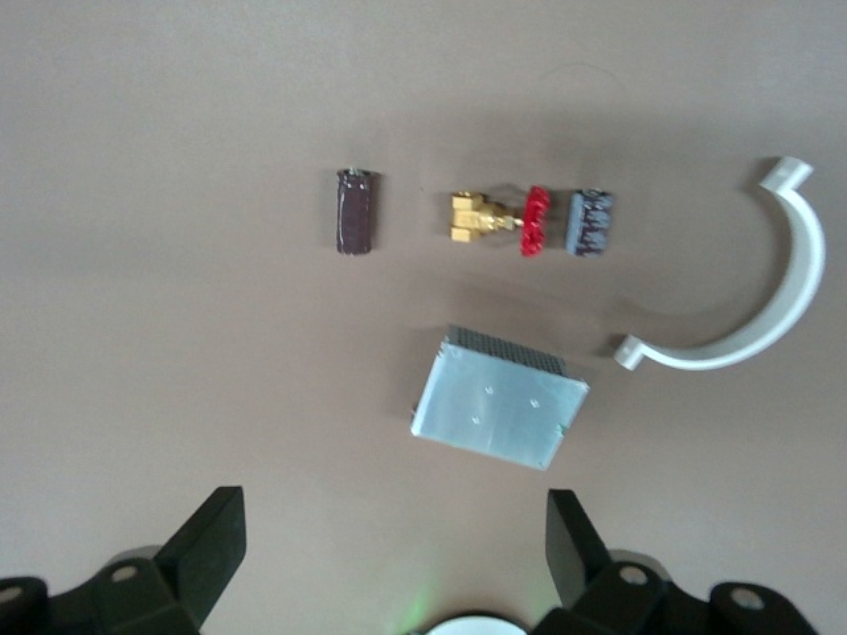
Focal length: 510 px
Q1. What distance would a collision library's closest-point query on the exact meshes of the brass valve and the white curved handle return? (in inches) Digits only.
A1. 5

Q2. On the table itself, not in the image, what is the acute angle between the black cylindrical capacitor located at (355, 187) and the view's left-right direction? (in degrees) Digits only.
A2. 88

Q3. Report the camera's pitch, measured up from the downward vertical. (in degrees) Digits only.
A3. 25

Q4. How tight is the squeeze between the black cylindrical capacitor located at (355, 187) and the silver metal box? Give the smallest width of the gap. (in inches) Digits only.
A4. 4

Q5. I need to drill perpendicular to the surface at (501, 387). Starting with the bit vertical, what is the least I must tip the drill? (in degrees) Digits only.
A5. 1

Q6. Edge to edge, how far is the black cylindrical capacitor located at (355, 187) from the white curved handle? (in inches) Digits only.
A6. 9

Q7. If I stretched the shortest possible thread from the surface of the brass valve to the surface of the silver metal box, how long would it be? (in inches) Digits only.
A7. 3

